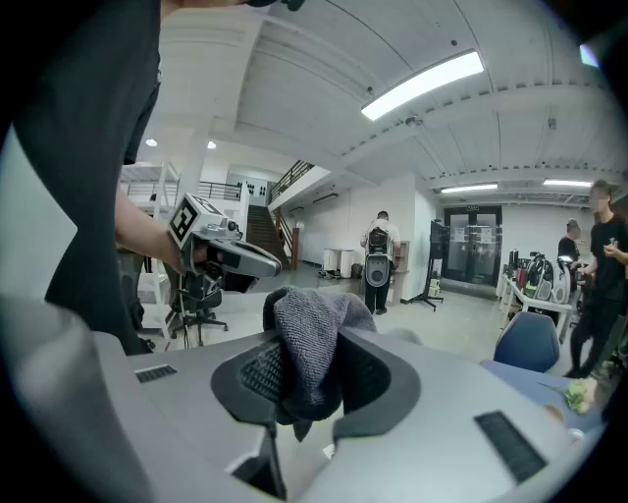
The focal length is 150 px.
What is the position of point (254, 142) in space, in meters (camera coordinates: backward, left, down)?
(-1.981, 1.013, -1.811)

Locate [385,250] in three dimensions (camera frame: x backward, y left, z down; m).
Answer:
(-2.144, -1.033, -0.068)

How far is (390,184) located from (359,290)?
273.1 cm

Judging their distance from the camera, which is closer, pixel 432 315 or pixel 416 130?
pixel 416 130

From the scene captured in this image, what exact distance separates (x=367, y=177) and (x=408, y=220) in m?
1.395

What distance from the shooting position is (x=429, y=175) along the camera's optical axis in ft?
9.187

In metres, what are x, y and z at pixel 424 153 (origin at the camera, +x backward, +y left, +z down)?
(-2.112, -2.008, -1.887)

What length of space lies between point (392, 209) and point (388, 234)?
1.494m

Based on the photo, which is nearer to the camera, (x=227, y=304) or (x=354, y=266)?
(x=227, y=304)

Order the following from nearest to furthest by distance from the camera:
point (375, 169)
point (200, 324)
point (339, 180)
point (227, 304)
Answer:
point (200, 324) → point (227, 304) → point (375, 169) → point (339, 180)

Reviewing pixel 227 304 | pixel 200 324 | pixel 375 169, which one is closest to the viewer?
pixel 200 324

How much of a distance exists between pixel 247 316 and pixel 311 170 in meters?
3.660

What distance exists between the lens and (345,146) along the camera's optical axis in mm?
2398

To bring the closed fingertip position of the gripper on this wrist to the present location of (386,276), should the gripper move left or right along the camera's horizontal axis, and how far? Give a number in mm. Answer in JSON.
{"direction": "right", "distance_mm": 1062}

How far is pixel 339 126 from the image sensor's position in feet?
6.200

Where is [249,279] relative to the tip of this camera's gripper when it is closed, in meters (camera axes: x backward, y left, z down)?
(-0.139, 0.111, -0.009)

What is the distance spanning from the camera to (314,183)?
357.0 cm

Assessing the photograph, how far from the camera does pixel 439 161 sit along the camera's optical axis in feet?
7.209

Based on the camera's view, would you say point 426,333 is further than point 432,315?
No

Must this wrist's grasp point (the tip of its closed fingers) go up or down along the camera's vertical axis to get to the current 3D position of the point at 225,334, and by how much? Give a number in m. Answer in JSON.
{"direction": "down", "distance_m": 0.945}

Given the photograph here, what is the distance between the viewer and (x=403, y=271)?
281.9cm

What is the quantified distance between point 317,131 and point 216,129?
1.578 meters

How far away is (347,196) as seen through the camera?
174.34 inches

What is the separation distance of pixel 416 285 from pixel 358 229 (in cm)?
209.8

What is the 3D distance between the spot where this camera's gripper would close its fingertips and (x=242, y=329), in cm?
211.6

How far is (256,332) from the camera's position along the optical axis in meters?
1.718

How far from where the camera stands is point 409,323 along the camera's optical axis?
2.062m
